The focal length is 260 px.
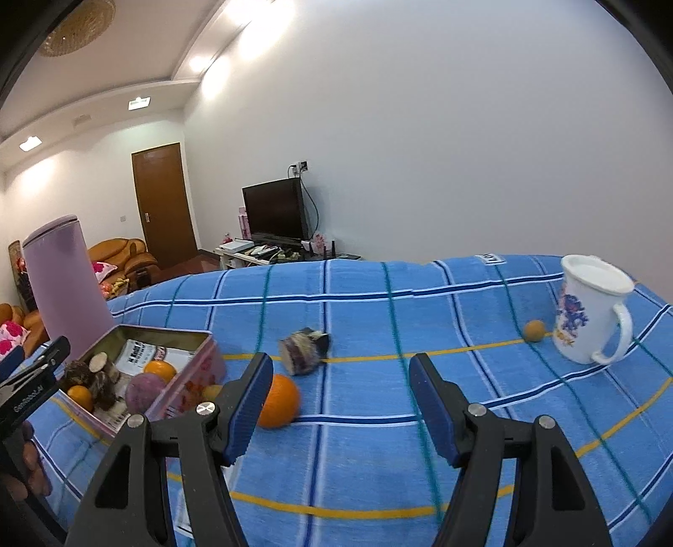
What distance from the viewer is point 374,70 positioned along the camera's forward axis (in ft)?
3.412

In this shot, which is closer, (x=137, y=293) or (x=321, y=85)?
(x=137, y=293)

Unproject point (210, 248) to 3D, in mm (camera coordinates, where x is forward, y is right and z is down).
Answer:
(3558, -1961, -638)

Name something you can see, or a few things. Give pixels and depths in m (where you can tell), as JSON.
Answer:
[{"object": "brown fuzzy cut fruit", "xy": [304, 350], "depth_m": 0.237}, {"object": "small tan ball-like fruit", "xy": [534, 330], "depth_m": 0.232}, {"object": "purplish round fruit", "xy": [145, 394], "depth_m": 0.161}, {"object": "blue plaid cloth", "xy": [358, 442], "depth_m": 0.166}, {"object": "white ceramic mug", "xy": [591, 309]}, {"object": "loose round orange", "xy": [279, 401], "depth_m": 0.182}]

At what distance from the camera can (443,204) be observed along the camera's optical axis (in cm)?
115.1

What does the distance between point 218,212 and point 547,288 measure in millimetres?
3388

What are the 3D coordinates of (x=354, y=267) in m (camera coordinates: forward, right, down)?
(0.330, 0.019, -0.028)

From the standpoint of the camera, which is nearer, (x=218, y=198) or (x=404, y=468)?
(x=404, y=468)

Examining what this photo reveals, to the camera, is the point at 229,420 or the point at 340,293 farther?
the point at 340,293

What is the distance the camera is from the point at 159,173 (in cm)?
310.5

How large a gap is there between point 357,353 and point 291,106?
6.364 ft

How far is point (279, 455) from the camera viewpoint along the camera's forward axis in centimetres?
15.9

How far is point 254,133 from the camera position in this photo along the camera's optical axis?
192.6 cm

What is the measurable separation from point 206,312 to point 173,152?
4.470 metres

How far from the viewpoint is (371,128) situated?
1232mm

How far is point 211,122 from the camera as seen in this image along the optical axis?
2399mm

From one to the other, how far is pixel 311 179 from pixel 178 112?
11.942 ft

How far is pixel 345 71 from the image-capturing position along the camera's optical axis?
45.11 inches
